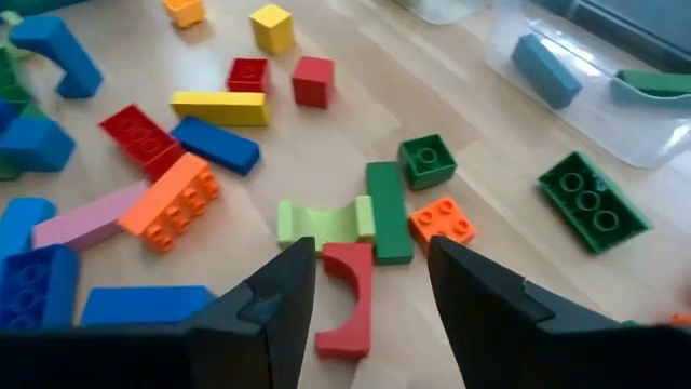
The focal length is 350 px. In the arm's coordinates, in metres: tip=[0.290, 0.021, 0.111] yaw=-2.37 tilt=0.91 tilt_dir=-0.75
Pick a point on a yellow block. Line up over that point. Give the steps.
Yellow block: at (227, 108)
Spot straight below the gripper: (378, 331)
Gap right in the image: about -0.114 m
Gap up in the image: about 0.167 m
Image right, in the arm's axes = (cos(yaw), sin(yaw)) = (cos(-2.37), sin(-2.37)) = (-0.717, -0.697)
Image up, in the arm's axes = (-sin(yaw), cos(yaw)) = (0.697, -0.717)
Move = gap right * image right + gap up * image up = -0.114 * (-0.717, -0.697) + 0.167 * (0.697, -0.717) = (0.198, -0.040) m
Goal = tip + move = (0.290, 0.021) + (0.198, -0.040) = (0.488, -0.019) m
Length of the move = sqrt(0.198^2 + (-0.040)^2) = 0.202 m
Already lined up (within 0.02 m)? 0.202 >= 0.02, so no
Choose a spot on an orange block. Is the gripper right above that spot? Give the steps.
Orange block: at (157, 219)
Spot straight below the gripper: (378, 331)
Gap right in the image: about -0.137 m
Gap up in the image: about 0.061 m
Image right, in the arm's axes = (cos(yaw), sin(yaw)) = (cos(-2.37), sin(-2.37)) = (-0.717, -0.697)
Image up, in the arm's axes = (-sin(yaw), cos(yaw)) = (0.697, -0.717)
Move = gap right * image right + gap up * image up = -0.137 * (-0.717, -0.697) + 0.061 * (0.697, -0.717) = (0.141, 0.052) m
Goal = tip + move = (0.290, 0.021) + (0.141, 0.052) = (0.431, 0.073) m
Length of the move = sqrt(0.141^2 + 0.052^2) = 0.150 m
Lined up (within 0.02 m)? 0.150 >= 0.02, so no
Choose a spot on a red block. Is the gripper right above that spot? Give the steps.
Red block: at (313, 74)
Spot straight below the gripper: (378, 331)
Gap right in the image: about -0.044 m
Gap up in the image: about 0.197 m
Image right, in the arm's axes = (cos(yaw), sin(yaw)) = (cos(-2.37), sin(-2.37)) = (-0.717, -0.697)
Image up, in the arm's axes = (-sin(yaw), cos(yaw)) = (0.697, -0.717)
Move = gap right * image right + gap up * image up = -0.044 * (-0.717, -0.697) + 0.197 * (0.697, -0.717) = (0.169, -0.111) m
Goal = tip + move = (0.290, 0.021) + (0.169, -0.111) = (0.459, -0.090) m
Length of the move = sqrt(0.169^2 + (-0.111)^2) = 0.202 m
Lined up (within 0.02 m)? 0.202 >= 0.02, so no
